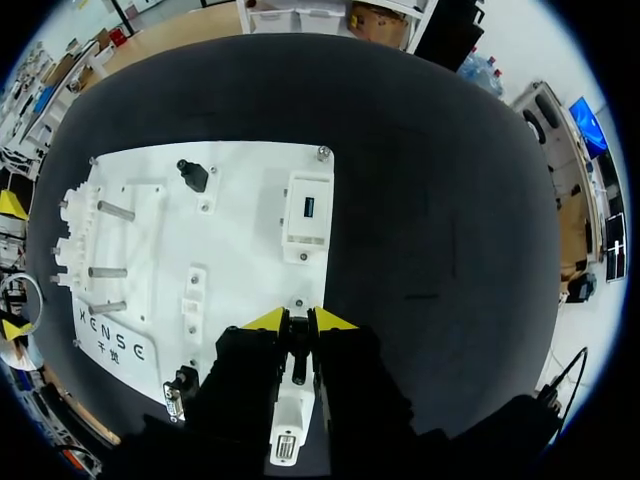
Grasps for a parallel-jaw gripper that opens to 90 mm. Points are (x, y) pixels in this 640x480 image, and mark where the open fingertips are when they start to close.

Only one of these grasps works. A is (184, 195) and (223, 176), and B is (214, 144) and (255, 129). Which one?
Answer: A

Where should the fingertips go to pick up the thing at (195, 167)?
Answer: [[189, 219], [212, 149]]

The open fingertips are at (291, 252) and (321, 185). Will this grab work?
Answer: No

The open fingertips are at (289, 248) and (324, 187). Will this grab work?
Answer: No

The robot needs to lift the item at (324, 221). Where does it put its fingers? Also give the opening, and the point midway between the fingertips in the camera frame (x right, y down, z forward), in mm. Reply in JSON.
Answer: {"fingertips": [[269, 214], [344, 221]], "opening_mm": 50, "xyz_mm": [-1, -11, 141]}

